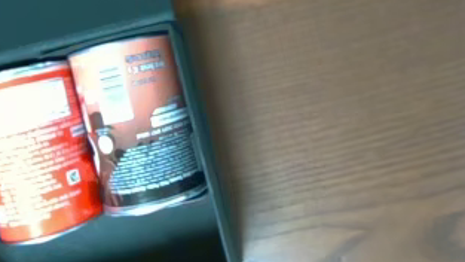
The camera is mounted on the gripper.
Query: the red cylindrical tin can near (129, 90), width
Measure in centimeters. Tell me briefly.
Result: Close to 6.1 cm.
